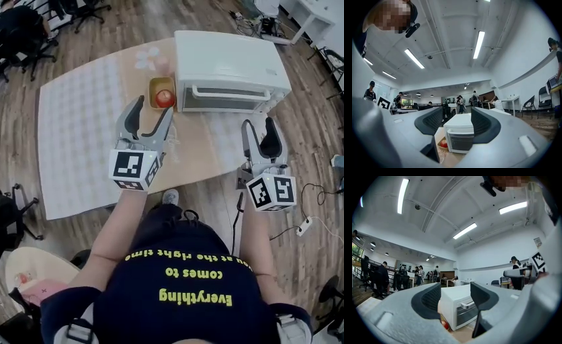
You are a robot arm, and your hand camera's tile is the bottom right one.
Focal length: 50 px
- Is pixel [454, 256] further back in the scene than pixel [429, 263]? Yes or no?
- No.
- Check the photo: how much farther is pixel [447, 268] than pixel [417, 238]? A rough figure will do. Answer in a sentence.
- Pixel [447, 268] is 2.7 metres farther back.
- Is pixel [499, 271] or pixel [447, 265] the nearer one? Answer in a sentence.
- Pretty sure it's pixel [499, 271].
